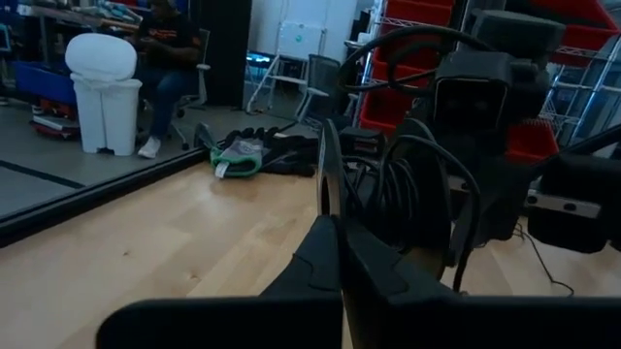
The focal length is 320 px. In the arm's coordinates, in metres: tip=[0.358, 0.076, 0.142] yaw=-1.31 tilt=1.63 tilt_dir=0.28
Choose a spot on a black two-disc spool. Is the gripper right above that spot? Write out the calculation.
Black two-disc spool: at (331, 179)
Going straight down, the gripper lands at: (341, 231)
Error right in the image ~ -0.006 m
Error up in the image ~ 0.017 m
Image right, in the arm's axes = (cos(yaw), sin(yaw)) = (cos(-1.31), sin(-1.31)) = (0.258, -0.966)
Image up, in the arm's axes = (-sin(yaw), cos(yaw)) = (0.966, 0.258)
Move = error right * image right + error up * image up = -0.006 * (0.258, -0.966) + 0.017 * (0.966, 0.258) = (0.015, 0.010) m
Target = tip + move = (0.358, 0.076) + (0.015, 0.010) = (0.373, 0.086) m
Distance to move = sqrt(0.015**2 + 0.010**2) = 0.018 m
Lined up (within 0.02 m)? 0.018 < 0.02, so yes
